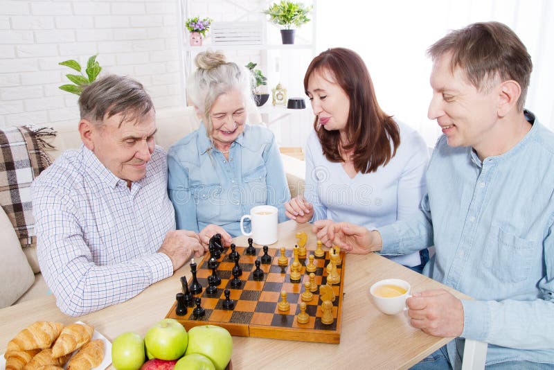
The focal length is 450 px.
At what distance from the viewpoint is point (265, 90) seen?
3527 millimetres

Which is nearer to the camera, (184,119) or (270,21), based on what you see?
(184,119)

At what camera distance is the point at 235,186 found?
2.05 m

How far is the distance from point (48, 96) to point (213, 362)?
3058 millimetres

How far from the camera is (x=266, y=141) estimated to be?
2.12 metres

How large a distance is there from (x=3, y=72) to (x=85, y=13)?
722mm

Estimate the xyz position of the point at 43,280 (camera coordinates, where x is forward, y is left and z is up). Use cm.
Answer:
(205, 107, -44)

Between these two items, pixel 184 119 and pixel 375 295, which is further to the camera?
pixel 184 119

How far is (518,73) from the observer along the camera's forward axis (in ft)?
3.90

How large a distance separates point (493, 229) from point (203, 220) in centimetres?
123

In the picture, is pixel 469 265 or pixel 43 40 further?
pixel 43 40

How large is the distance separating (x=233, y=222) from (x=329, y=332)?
1.11 meters

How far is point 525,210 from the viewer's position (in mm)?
1239

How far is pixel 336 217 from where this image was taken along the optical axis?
1.99 meters

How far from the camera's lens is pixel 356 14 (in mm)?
3564

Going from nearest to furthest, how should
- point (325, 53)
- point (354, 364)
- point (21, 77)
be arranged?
point (354, 364), point (325, 53), point (21, 77)

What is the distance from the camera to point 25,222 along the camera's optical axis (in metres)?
2.00

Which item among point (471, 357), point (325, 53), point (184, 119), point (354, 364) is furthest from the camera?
point (184, 119)

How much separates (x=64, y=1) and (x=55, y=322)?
2.88m

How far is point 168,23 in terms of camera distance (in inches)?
147

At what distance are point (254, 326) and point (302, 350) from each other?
0.12m

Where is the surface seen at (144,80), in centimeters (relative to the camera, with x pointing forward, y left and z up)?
(371, 110, 87)

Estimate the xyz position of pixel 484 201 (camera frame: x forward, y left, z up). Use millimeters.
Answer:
(1325, -615, -48)
